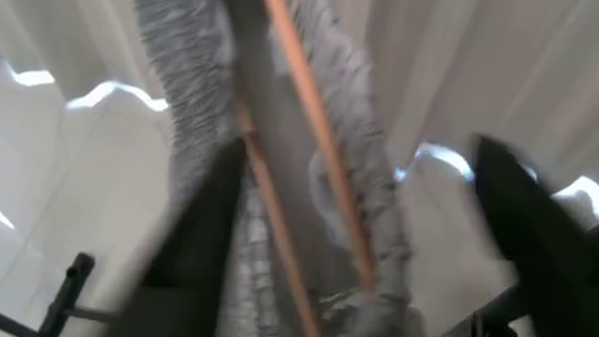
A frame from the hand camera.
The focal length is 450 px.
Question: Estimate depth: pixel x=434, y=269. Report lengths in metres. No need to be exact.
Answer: 1.13 m

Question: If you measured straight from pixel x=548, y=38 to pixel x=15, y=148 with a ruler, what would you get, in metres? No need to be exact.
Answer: 1.36 m

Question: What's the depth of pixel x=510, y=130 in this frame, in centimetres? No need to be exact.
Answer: 111 cm

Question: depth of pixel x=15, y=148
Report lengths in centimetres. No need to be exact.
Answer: 127 cm

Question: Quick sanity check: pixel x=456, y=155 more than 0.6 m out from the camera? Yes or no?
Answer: yes

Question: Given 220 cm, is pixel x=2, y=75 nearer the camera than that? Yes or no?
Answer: yes

